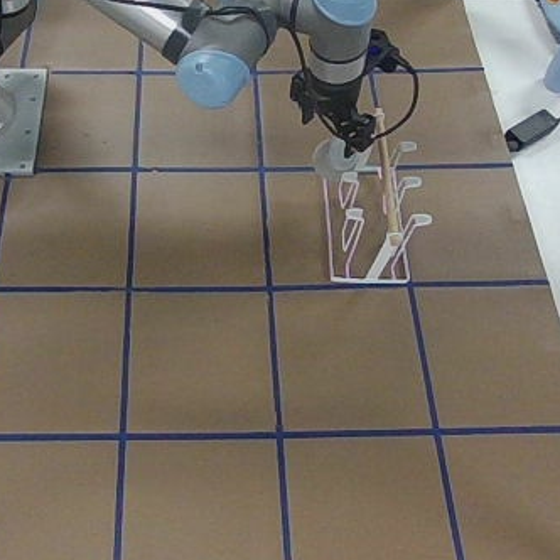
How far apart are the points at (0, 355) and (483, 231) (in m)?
0.855
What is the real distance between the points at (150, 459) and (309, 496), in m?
0.237
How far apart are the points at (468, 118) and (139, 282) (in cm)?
72.1
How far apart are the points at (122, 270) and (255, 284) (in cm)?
23.1
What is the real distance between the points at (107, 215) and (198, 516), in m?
0.515
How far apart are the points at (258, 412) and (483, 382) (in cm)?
35.7
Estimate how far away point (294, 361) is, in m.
1.000
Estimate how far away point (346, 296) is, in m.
1.053
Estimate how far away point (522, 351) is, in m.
1.000
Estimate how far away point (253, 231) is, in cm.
111.0
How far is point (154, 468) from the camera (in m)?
0.922
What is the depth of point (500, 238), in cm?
109.7
